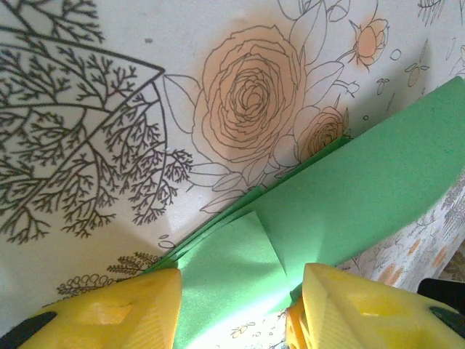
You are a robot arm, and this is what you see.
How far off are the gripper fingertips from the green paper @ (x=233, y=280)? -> ~1.2 centimeters
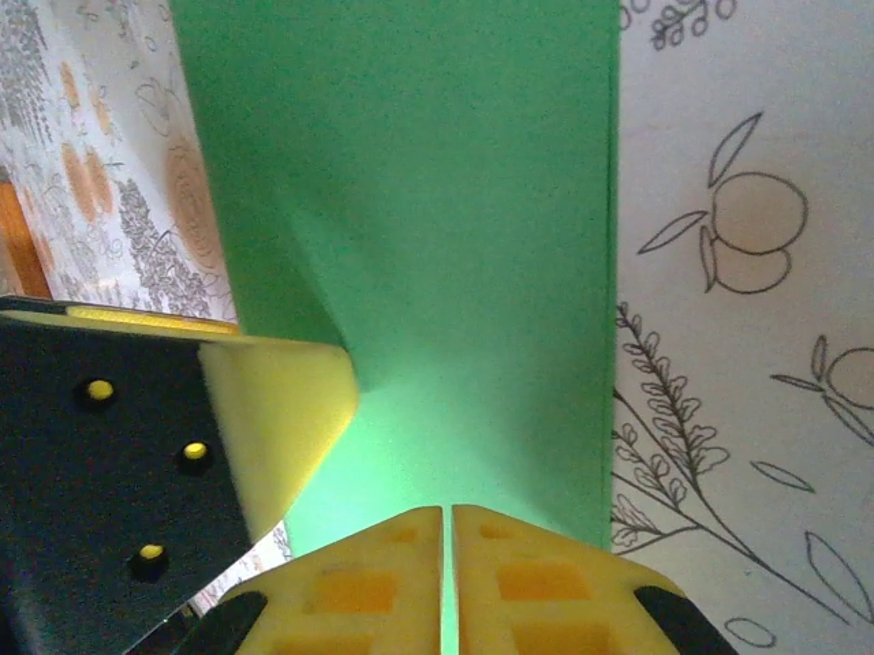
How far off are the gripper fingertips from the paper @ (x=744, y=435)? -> ~5.1 centimeters
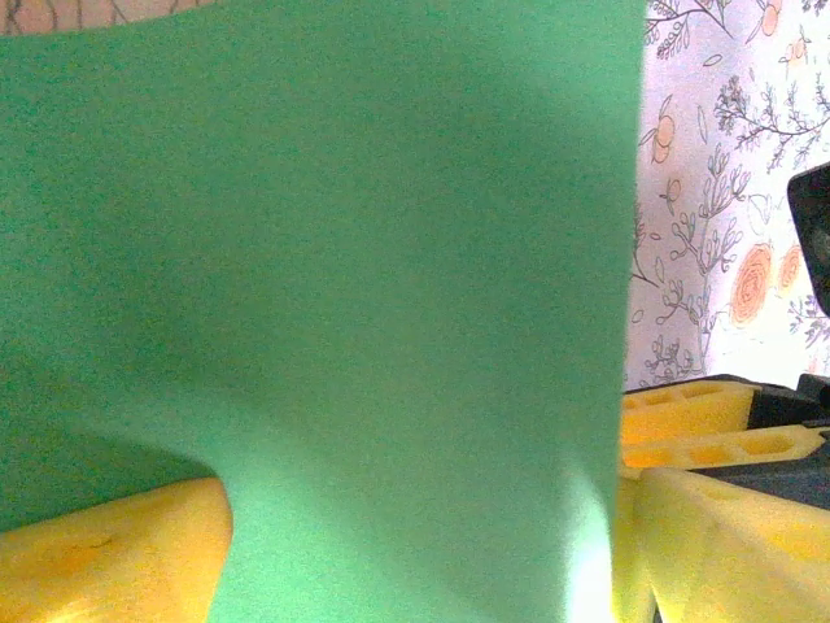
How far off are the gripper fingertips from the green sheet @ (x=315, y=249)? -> ~5.0 centimeters
